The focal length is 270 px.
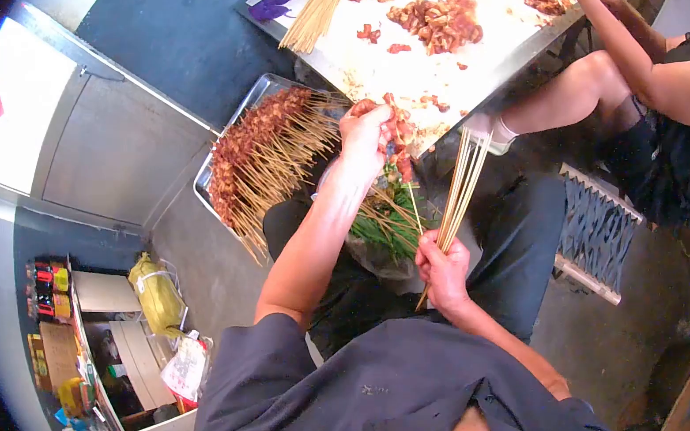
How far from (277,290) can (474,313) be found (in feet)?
0.888

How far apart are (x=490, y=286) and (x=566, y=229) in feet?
0.932

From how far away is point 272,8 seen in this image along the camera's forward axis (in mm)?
564

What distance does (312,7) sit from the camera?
1.675 feet

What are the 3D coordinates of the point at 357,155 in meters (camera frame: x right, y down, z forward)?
(0.016, -0.077, 0.346)

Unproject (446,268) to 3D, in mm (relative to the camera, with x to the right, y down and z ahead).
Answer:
(141, 74, 355)

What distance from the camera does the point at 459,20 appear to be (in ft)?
1.168

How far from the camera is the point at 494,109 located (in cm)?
58.9

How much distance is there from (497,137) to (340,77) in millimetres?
465

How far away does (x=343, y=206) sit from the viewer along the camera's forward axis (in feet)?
1.177

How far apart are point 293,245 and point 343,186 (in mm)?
104

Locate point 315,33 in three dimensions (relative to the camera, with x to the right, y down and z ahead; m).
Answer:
(-0.075, -0.395, 0.492)

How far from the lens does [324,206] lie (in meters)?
0.355

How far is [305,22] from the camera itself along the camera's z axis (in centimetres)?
50.6

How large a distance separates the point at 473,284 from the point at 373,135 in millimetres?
298

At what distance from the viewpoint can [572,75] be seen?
334 mm

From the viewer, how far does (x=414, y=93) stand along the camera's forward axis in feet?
1.304
